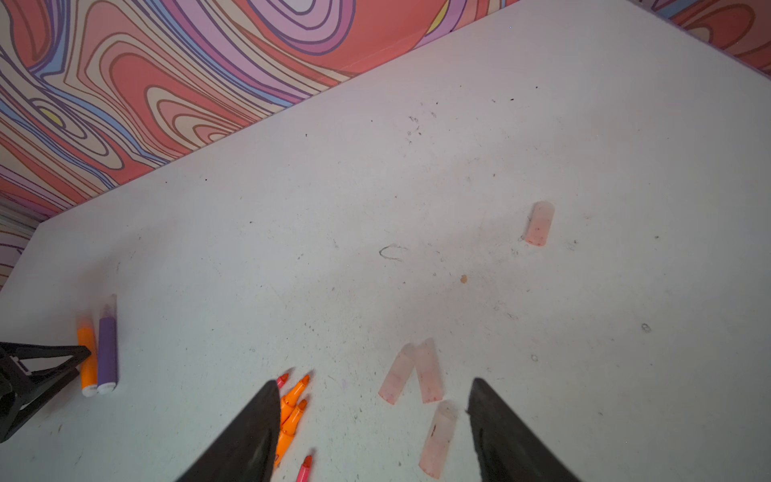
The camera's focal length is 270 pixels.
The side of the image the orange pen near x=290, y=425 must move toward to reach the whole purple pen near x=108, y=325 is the left.
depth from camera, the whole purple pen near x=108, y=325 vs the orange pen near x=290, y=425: farther
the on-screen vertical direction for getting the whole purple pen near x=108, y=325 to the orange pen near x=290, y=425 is down
